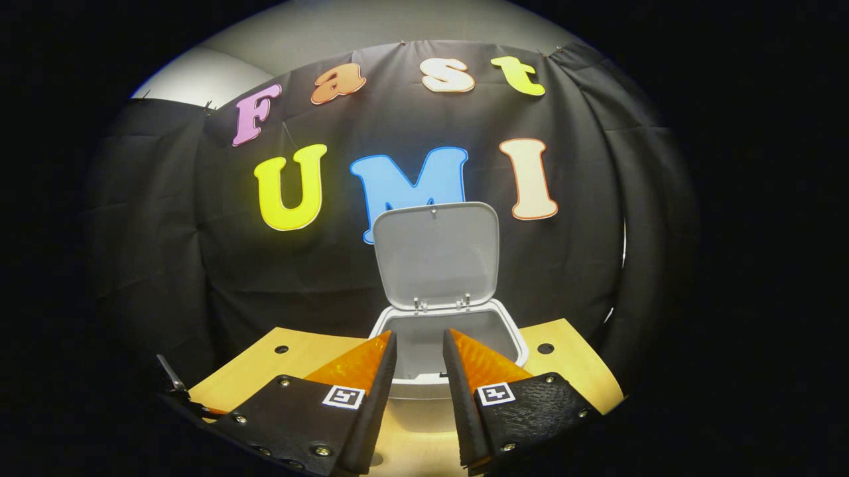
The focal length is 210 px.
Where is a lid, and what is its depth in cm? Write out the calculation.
Pixel: (434, 239)
Edge pixels: (377, 260), (498, 251)
Size in the image = √((498 − 377)² + (260 − 251)²) = 121 px
Real size ≈ 19.0 cm
Depth = focal length × real size / size in the image = 210 × 19.0 / 121 = 33.0 cm
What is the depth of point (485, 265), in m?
0.325
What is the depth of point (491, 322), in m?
0.328
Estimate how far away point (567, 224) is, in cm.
57.4
